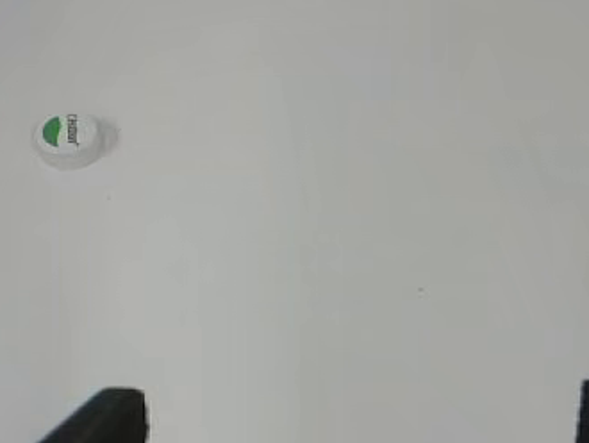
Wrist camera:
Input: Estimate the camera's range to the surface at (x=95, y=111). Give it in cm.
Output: 48.7 cm
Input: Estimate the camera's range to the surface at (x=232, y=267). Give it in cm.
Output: 42.1 cm
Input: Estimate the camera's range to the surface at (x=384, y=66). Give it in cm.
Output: 51.1 cm
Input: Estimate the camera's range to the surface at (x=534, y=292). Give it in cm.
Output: 41.1 cm
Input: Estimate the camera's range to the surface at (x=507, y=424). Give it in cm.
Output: 36.7 cm
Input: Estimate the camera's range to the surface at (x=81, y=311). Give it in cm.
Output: 40.5 cm
